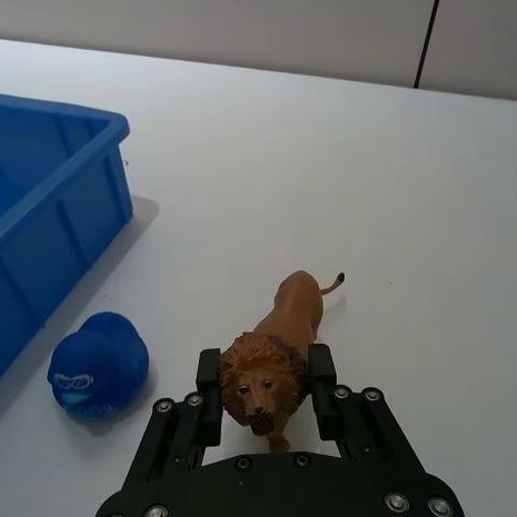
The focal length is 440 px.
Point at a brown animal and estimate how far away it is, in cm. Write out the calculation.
Position in the image: (262, 367)
Endpoints: (236, 339), (306, 362)
Apparent size = sqrt((306 - 236)^2 + (362 - 339)^2) = 74 px
Real size ≈ 2.7 cm
Distance = focal length * real size / apparent size = 440 * 2.7 / 74 = 16.1 cm
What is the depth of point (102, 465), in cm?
18.9
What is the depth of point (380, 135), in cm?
38.9
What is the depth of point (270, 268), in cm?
27.5
